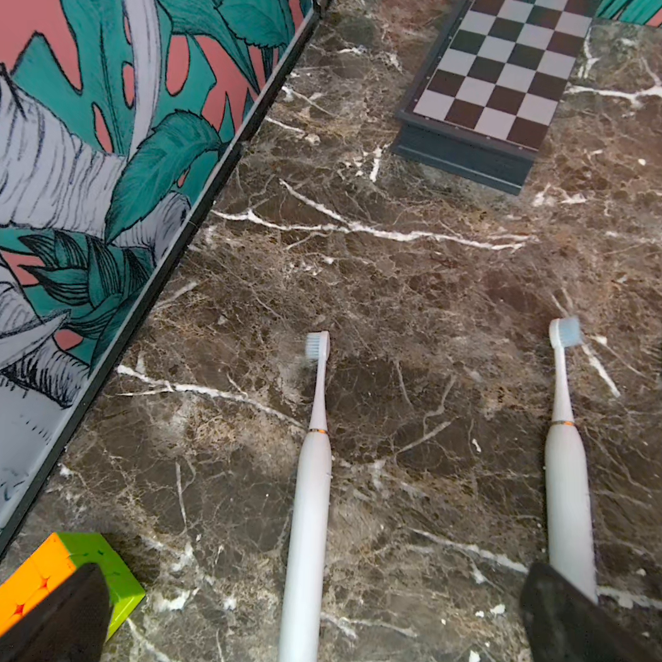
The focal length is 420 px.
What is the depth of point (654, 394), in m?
0.305
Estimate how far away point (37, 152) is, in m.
0.288
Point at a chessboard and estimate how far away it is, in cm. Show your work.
Location: (483, 96)
Edges: (438, 39), (563, 92)
Apparent size = √((563 - 438)² + (92 - 39)²) = 136 px
Physical size ≈ 12.4 cm
Distance from the camera = focal length · physical size / apparent size = 420 · 12.4 / 136 = 38.3 cm
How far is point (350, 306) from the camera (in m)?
0.357
